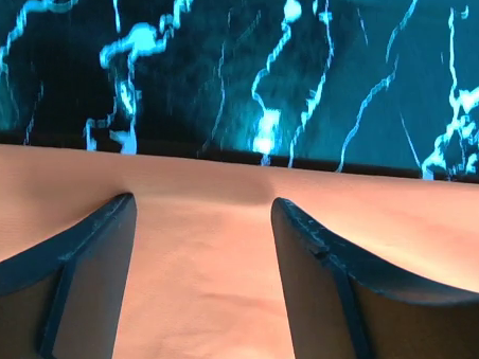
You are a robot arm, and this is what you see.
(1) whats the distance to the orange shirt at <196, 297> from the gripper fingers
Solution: The orange shirt at <196, 297> is 51mm away.
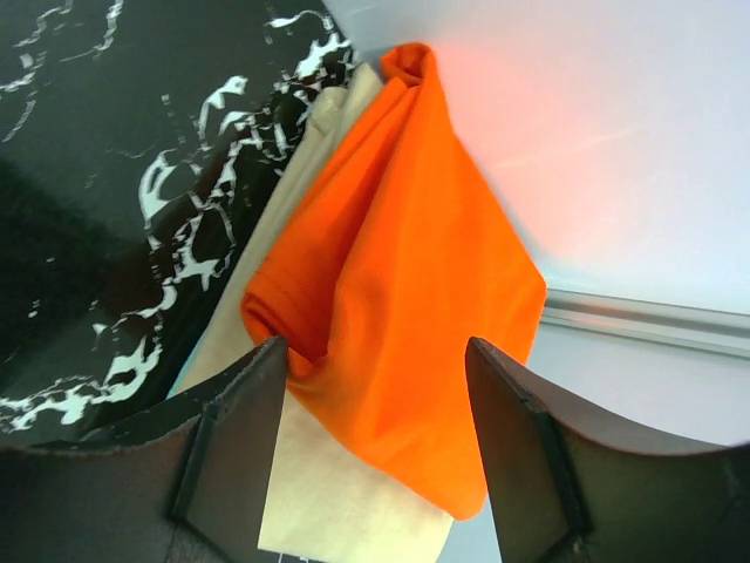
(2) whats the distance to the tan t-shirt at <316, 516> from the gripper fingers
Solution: The tan t-shirt at <316, 516> is 113mm away.
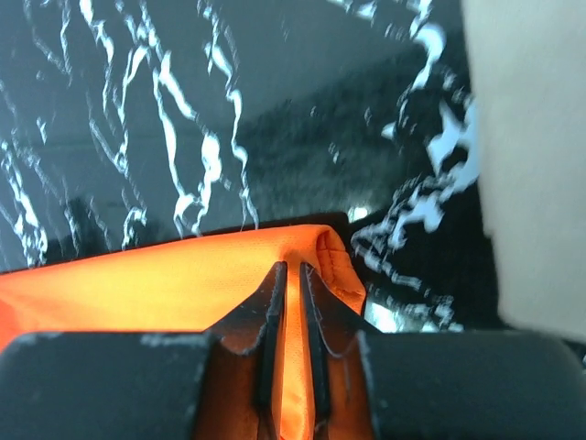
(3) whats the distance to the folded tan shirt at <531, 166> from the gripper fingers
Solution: The folded tan shirt at <531, 166> is 91mm away.
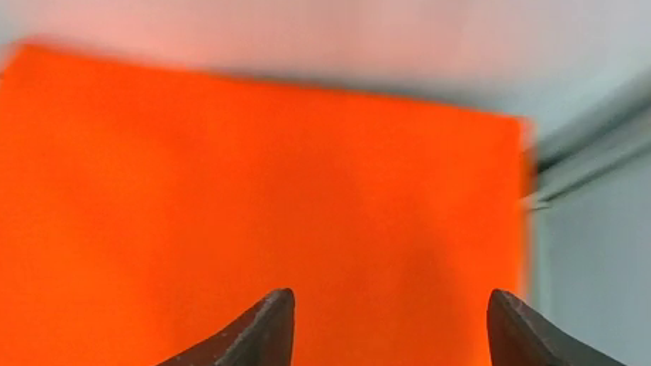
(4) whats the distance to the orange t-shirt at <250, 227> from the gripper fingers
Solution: The orange t-shirt at <250, 227> is 93mm away.
